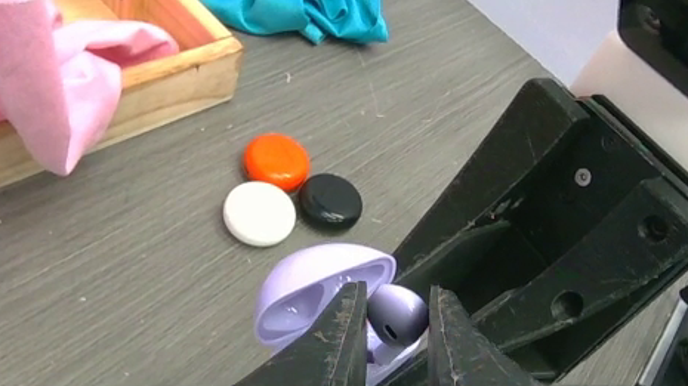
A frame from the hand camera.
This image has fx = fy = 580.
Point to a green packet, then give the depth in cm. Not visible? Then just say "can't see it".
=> can't see it
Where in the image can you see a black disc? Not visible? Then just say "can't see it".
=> (330, 198)
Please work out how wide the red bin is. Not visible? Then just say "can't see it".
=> can't see it
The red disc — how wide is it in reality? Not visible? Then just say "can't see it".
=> About 4.9 centimeters across.
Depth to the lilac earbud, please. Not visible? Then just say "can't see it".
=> 13.8 centimeters, roughly.
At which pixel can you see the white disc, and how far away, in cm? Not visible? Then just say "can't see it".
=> (259, 213), 39.9 centimeters
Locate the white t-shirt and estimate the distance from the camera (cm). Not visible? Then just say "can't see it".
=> can't see it
